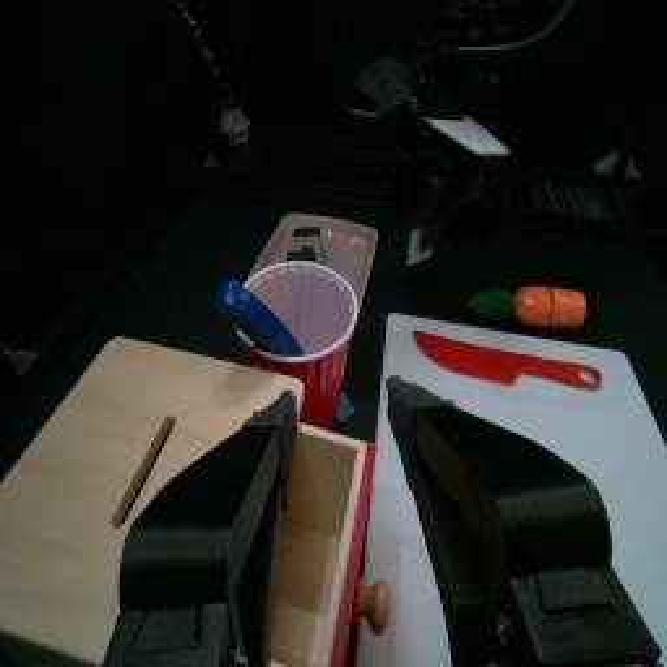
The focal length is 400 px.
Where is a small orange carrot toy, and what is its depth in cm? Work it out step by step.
Pixel: (548, 306)
Opposite edges: (472, 307), (584, 307)
Size in pixels = 584 - 472 = 112 px
Real size ≈ 12.1 cm
Distance = focal length * real size / size in pixels = 400 * 12.1 / 112 = 43.2 cm
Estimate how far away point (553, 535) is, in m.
0.071
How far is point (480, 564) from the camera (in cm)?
10.4
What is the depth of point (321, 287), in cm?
34.3
